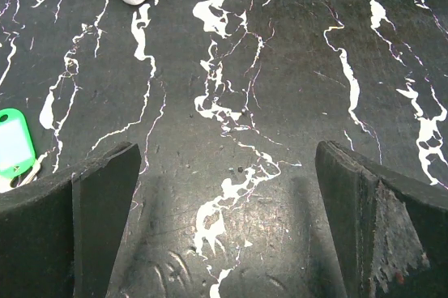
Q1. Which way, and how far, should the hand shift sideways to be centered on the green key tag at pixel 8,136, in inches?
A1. Probably 5.0 in left.

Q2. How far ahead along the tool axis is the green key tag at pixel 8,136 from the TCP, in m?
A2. Roughly 0.027 m ahead of the tips.

